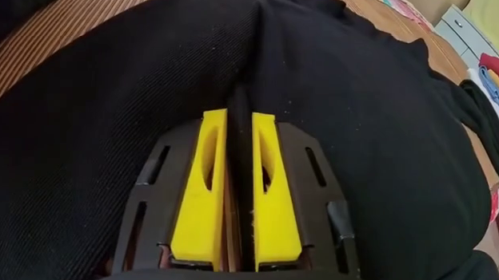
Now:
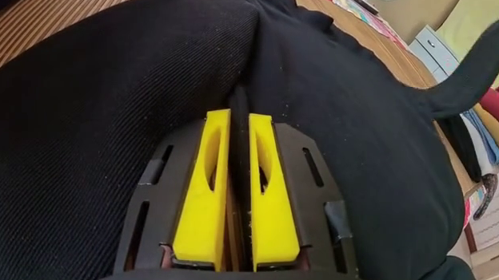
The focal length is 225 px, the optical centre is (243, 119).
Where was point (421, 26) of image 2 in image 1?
[447, 6]
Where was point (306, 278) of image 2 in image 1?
on the gripper
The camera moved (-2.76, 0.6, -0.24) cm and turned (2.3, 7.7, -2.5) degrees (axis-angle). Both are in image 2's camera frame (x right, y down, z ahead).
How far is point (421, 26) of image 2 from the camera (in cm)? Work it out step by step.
In image 1: (447, 6)
Lens distortion: too large to triangulate
Estimated depth ≈ 204.4 cm
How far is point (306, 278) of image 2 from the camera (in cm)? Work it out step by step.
In image 1: it moves with the camera, so can't triangulate
Estimated depth ≈ 4.9 cm
